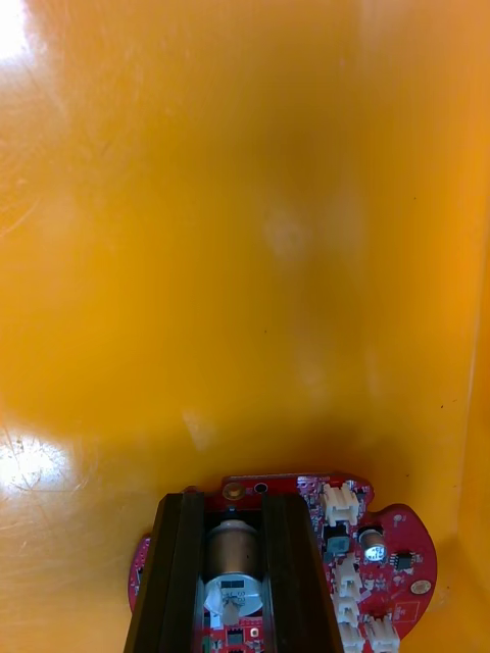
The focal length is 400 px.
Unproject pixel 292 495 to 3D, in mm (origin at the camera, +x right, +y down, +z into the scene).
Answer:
(14, 44, 98)

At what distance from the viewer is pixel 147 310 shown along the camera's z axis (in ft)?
0.277

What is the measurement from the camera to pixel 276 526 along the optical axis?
88 millimetres

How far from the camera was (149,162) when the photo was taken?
0.073 meters

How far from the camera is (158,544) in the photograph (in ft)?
0.280

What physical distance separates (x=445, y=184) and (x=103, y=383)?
88 millimetres

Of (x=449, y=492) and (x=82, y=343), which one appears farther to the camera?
(x=449, y=492)

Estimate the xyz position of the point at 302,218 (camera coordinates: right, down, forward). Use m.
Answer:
(0.014, -0.021, 0.084)

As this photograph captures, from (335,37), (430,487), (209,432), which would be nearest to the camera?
(335,37)

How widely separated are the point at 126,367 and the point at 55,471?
1.29 inches

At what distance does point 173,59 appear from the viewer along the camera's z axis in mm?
68

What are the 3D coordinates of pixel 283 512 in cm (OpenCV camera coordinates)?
(1.1, 4.5, 9.2)

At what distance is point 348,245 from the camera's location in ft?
0.293

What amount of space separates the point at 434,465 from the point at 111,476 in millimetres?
98

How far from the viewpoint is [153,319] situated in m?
0.086

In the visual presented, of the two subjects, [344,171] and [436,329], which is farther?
[436,329]

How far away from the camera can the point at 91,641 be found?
0.405 ft

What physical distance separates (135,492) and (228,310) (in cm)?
5.5

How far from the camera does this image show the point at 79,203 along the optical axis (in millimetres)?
73

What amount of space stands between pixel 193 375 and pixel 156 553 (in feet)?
0.124

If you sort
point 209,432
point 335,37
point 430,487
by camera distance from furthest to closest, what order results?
point 430,487 > point 209,432 > point 335,37

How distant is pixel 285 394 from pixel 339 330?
0.021 m

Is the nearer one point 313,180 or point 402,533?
point 313,180
